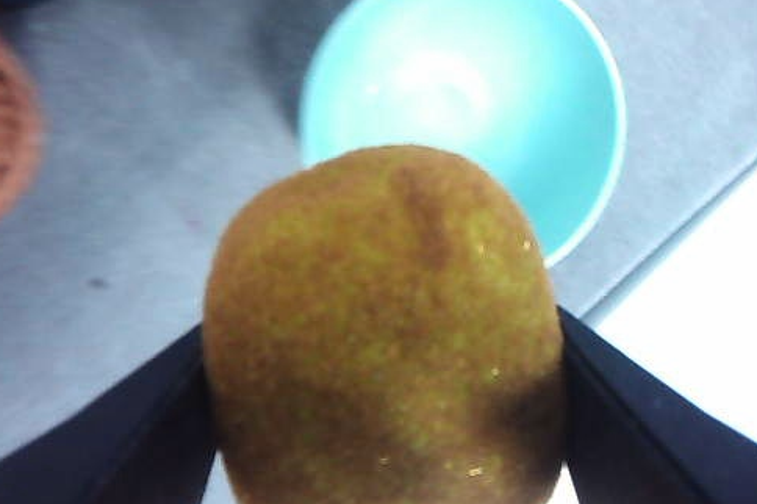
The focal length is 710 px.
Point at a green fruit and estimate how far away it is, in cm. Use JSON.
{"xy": [383, 337], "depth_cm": 8.7}
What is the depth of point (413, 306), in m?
0.088
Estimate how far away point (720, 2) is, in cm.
33.7
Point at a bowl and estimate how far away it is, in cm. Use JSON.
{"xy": [463, 55], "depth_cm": 31.3}
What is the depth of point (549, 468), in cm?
9.7
